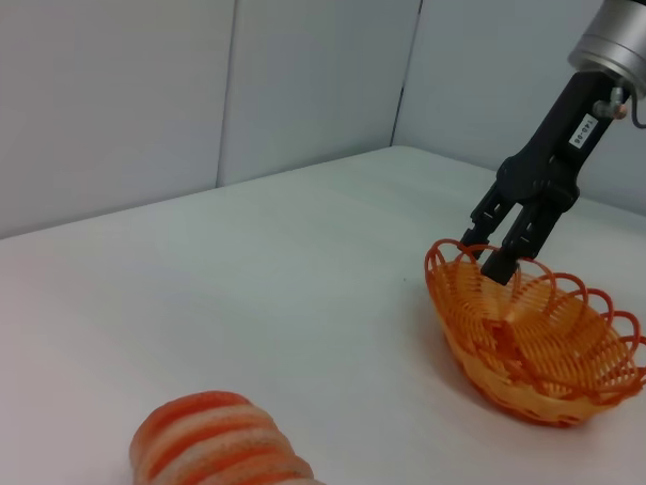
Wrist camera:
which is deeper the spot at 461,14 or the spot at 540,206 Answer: spot at 461,14
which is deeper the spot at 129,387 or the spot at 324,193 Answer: spot at 324,193
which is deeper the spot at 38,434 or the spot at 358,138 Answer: spot at 358,138
